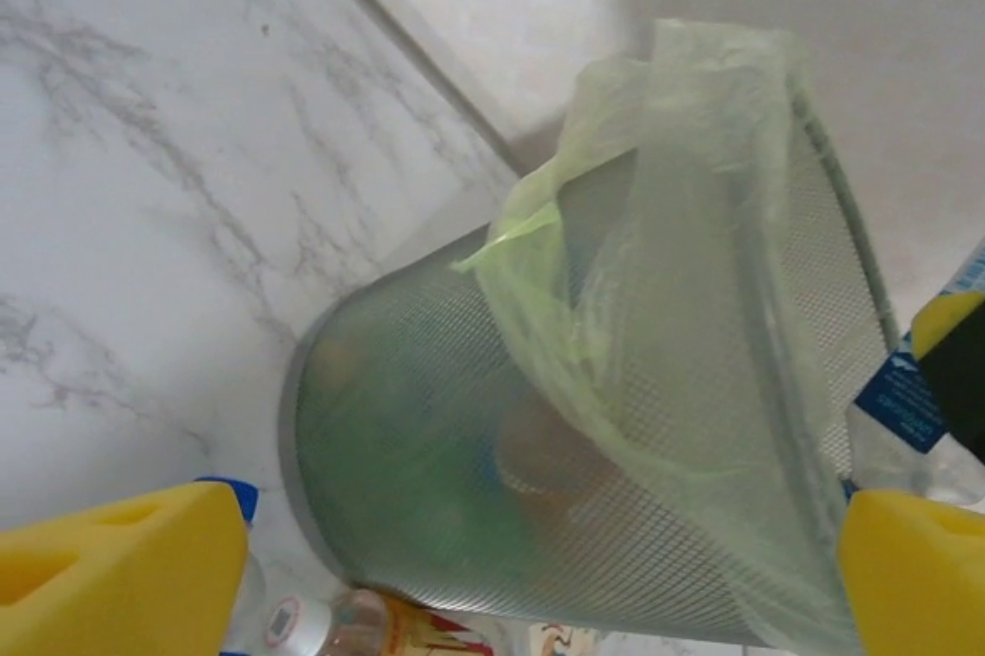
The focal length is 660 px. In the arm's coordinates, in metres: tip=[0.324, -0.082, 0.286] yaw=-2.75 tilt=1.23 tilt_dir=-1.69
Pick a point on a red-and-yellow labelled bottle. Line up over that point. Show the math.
Red-and-yellow labelled bottle: at (388, 655)
Where the gripper would land: left of the image
Offset right in the image ≈ 0.168 m
Offset up in the image ≈ -0.026 m
Image right, in the arm's axes = (cos(yaw), sin(yaw)) = (cos(-2.75), sin(-2.75)) = (-0.924, -0.382)
Image up, in the arm's axes = (-sin(yaw), cos(yaw)) = (0.382, -0.924)
Move = offset right × image right + offset up × image up = 0.168 × (-0.924, -0.382) + (-0.026) × (0.382, -0.924) = (-0.165, -0.040) m
Goal = tip + move = (0.324, -0.082) + (-0.165, -0.040) = (0.159, -0.122) m
Distance to move = √((-0.165)² + (-0.040)²) = 0.170 m
Lined up before the move (within 0.02 m)? 0.170 ≥ 0.02, so no
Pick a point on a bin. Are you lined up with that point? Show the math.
Bin: at (588, 421)
Where the gripper would land: left of the image
Offset right in the image ≈ 0.104 m
Offset up in the image ≈ 0.051 m
Image right, in the arm's axes = (cos(yaw), sin(yaw)) = (cos(-2.75), sin(-2.75)) = (-0.924, -0.382)
Image up, in the arm's axes = (-sin(yaw), cos(yaw)) = (0.382, -0.924)
Move = offset right × image right + offset up × image up = 0.104 × (-0.924, -0.382) + 0.051 × (0.382, -0.924) = (-0.077, -0.087) m
Goal = tip + move = (0.324, -0.082) + (-0.077, -0.087) = (0.247, -0.169) m
Distance to move = √((-0.077)² + (-0.087)²) = 0.116 m
Lined up (within 0.02 m)? 0.116 ≥ 0.02, so no
